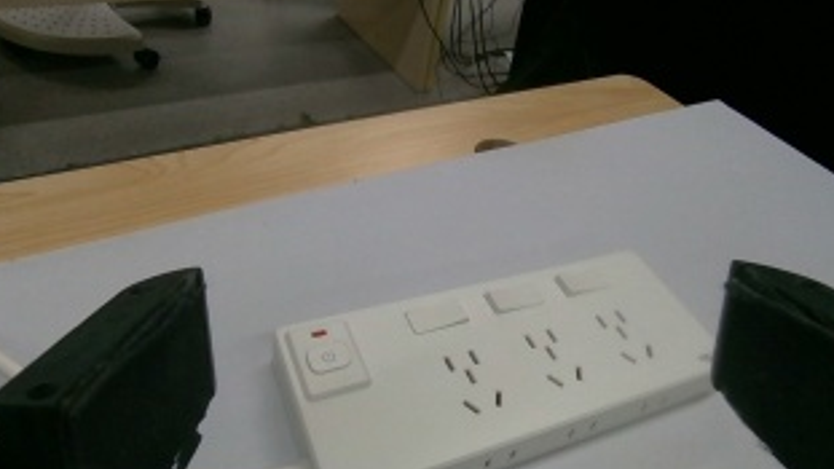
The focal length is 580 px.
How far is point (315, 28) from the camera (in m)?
2.034
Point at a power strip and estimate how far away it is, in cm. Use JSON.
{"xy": [492, 379], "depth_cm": 26.1}
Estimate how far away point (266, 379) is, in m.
0.274
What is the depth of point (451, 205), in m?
0.387
